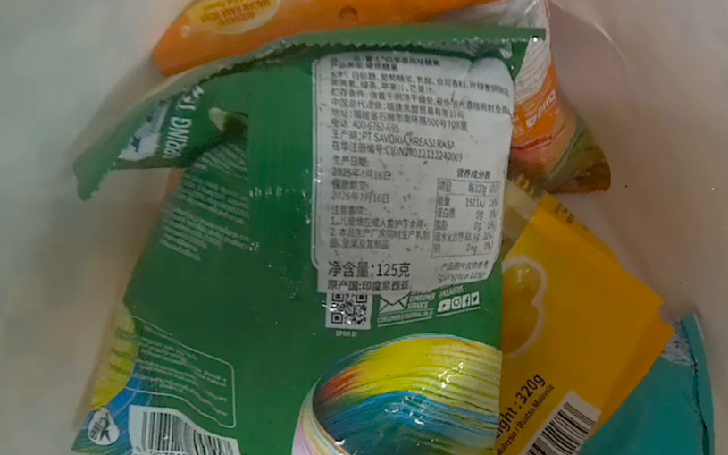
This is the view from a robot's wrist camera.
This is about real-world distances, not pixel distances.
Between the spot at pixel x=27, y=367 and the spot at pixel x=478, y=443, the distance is 13.6 cm.
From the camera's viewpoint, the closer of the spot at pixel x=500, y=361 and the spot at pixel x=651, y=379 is the spot at pixel x=500, y=361.
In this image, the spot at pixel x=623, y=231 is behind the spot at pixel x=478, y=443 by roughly 6.0 cm.
